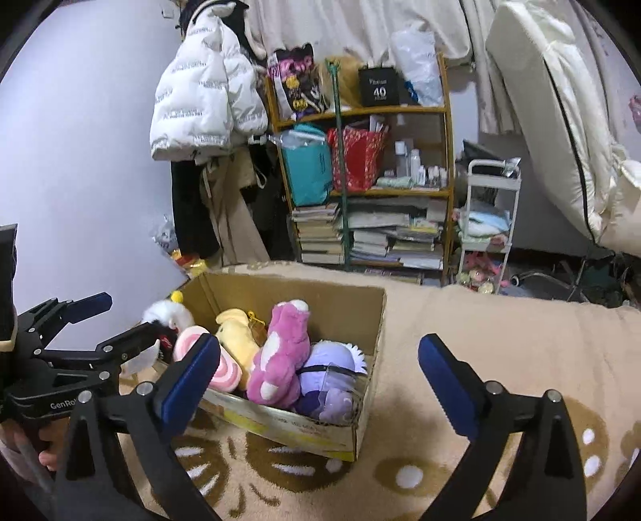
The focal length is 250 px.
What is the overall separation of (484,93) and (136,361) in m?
1.28

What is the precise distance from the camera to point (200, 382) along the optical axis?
0.08 metres

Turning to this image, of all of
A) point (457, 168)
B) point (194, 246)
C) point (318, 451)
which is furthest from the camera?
point (194, 246)

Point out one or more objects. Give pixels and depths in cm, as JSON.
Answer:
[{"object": "purple plush", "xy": [333, 361], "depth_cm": 23.6}, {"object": "bookshelf", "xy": [401, 192], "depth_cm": 89.1}]

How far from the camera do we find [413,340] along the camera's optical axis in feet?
1.02

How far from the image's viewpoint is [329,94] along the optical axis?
82.2 cm

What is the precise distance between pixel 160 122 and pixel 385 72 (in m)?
0.80

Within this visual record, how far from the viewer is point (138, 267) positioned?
984mm

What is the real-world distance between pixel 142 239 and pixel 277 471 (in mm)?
1194

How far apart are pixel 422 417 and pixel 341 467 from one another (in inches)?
3.96

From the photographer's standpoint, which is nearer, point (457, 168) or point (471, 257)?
point (457, 168)

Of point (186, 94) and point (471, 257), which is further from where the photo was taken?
point (471, 257)

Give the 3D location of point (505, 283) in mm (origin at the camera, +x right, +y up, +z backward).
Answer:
(867, -81, -915)

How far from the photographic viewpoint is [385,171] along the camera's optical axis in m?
1.01

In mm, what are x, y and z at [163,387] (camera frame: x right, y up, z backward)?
(-54, -42, -65)

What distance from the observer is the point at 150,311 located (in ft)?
0.74

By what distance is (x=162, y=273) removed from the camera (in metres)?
1.12

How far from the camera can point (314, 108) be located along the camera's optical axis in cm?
86.1
